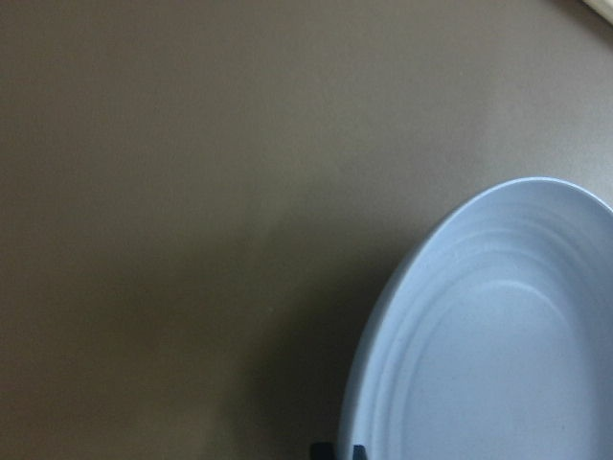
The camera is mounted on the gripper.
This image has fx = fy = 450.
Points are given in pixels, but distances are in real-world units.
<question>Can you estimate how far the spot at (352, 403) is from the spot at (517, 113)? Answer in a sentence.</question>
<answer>The spot at (517, 113) and the spot at (352, 403) sit about 20.3 centimeters from each other.</answer>
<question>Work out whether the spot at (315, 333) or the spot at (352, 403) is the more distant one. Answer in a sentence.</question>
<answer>Of the spot at (315, 333) and the spot at (352, 403), the one farther from the camera is the spot at (315, 333).</answer>
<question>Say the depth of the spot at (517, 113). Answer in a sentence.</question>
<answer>In this image, the depth of the spot at (517, 113) is roughly 26.4 centimeters.</answer>
